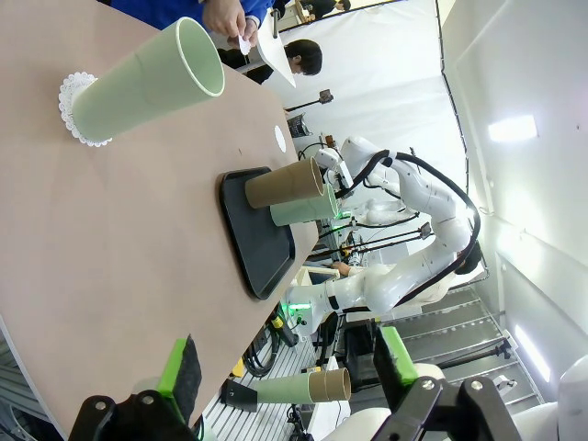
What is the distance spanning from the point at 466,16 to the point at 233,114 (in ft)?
10.48

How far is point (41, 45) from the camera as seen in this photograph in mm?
252

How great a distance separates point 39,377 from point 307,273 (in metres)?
1.69

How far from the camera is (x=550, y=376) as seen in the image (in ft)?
7.47

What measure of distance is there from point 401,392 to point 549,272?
3.35 m

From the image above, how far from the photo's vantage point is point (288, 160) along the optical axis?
1.13 meters

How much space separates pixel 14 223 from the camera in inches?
8.44

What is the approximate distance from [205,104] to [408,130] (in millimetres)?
2970

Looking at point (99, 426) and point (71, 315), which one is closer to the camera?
point (99, 426)

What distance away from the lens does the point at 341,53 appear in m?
2.79

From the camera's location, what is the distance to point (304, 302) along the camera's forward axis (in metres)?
1.16

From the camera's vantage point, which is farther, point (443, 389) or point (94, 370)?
point (94, 370)

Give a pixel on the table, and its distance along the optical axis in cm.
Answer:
(111, 239), 33.0 cm

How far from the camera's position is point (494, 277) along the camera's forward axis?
3.94 metres

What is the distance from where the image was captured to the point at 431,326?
442.9 centimetres

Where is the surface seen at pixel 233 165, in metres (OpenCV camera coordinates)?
(-0.121, -0.122, 0.691)

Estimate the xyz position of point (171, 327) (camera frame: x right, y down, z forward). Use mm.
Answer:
(-152, 131, 390)

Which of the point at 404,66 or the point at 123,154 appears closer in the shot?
the point at 123,154
